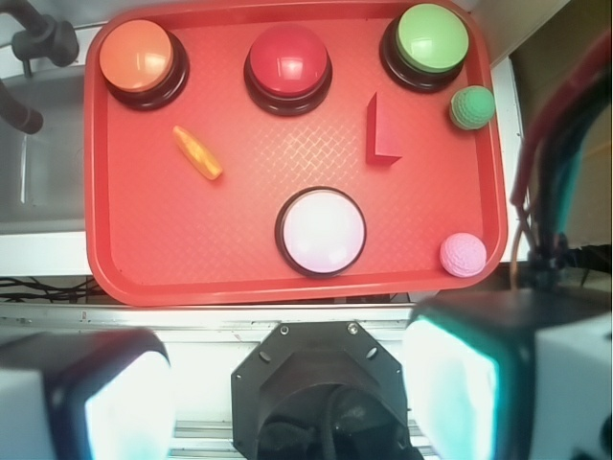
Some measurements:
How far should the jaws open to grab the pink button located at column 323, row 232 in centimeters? I'd put it at 8.5cm.
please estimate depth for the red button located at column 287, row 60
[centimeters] Approximately 28.9cm.
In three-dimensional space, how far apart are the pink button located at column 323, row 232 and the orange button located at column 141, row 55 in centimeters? Around 24.5cm.
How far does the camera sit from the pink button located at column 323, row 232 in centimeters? The depth is 28.8cm.
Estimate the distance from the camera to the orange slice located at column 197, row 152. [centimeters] Estimated at 30.2cm.
